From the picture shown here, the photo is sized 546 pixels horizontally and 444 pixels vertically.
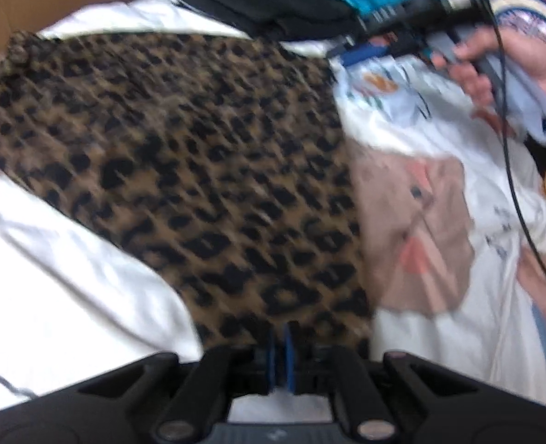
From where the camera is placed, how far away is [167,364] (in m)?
0.087

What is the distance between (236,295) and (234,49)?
310 millimetres

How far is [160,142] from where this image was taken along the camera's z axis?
0.245 meters

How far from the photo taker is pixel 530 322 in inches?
9.11

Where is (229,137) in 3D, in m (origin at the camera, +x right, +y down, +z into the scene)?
(-0.036, -0.071, 0.282)

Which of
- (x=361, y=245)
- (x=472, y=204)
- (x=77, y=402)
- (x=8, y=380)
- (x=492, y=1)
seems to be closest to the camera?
(x=77, y=402)

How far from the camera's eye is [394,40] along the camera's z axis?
0.344m

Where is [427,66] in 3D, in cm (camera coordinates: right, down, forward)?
(26.3, -27.4, 50.5)

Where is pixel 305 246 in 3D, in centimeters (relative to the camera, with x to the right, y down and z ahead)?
(2.2, 1.6, 22.4)

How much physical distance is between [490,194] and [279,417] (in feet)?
1.009

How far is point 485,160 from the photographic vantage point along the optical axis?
0.358 meters

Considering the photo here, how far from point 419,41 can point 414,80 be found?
134 mm

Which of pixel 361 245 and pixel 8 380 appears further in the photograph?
pixel 361 245

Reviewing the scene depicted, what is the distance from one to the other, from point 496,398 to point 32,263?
0.823ft

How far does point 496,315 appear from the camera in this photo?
0.744 ft

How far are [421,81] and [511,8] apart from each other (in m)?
0.202

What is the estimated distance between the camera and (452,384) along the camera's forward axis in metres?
0.071

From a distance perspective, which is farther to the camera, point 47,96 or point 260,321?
point 47,96

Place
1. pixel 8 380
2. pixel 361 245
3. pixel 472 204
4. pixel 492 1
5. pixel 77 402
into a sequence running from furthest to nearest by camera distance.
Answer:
1. pixel 492 1
2. pixel 472 204
3. pixel 361 245
4. pixel 8 380
5. pixel 77 402

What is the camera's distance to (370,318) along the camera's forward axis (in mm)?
205

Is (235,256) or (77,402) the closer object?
(77,402)

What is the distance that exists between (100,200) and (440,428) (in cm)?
21.9

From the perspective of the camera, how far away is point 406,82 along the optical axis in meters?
0.440
